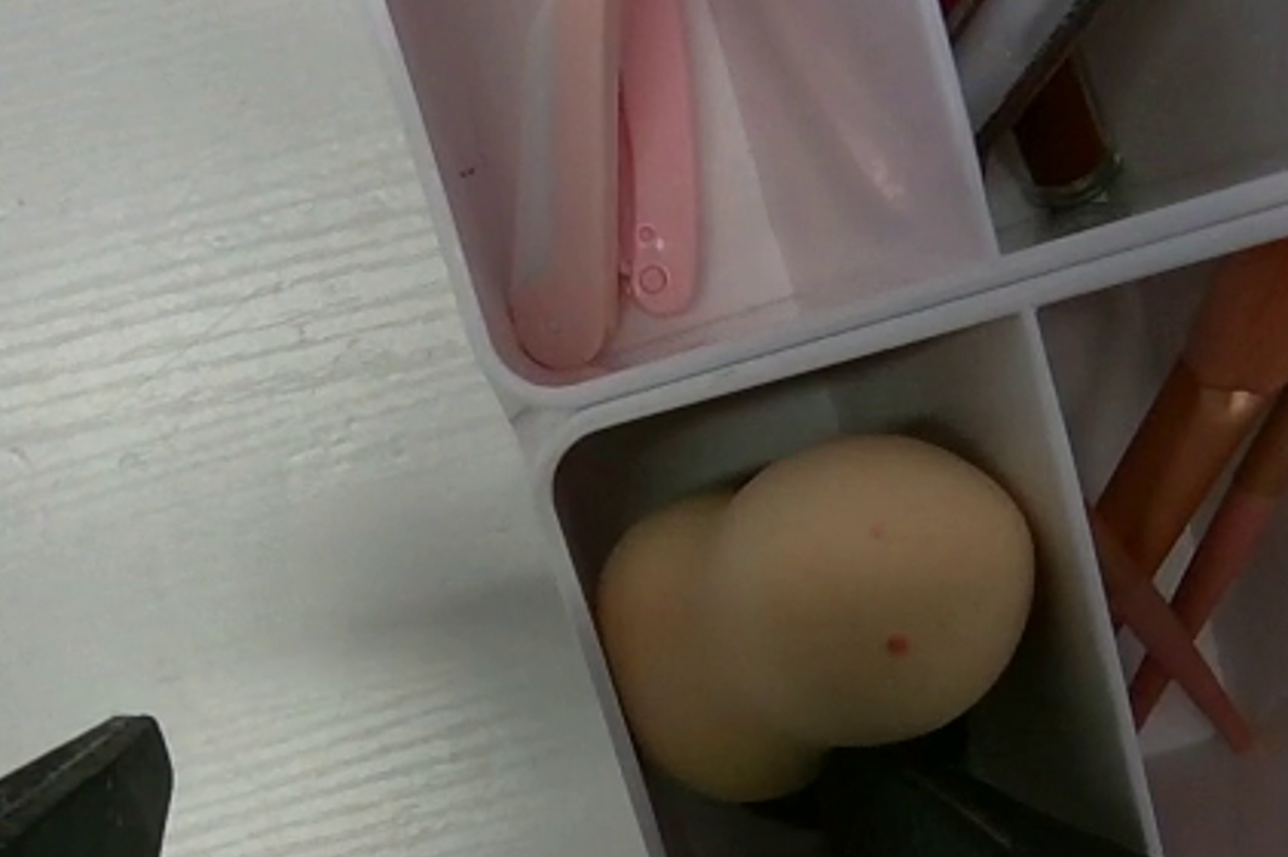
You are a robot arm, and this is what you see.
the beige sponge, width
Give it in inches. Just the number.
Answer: 1.2
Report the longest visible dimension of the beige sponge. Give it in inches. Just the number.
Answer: 1.8
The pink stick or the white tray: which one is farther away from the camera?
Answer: pink stick
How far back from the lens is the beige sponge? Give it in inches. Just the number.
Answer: 4.5
